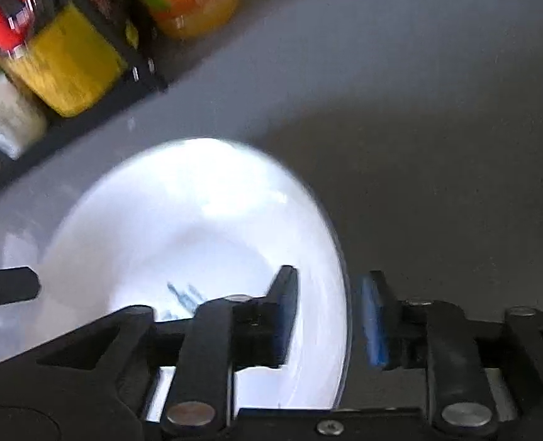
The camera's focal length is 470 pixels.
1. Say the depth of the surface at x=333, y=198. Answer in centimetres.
25.3 cm.
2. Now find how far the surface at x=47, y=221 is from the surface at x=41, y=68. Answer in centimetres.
12.2 cm.
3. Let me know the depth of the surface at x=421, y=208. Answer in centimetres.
22.8 cm.
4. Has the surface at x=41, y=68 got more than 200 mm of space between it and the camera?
Yes.
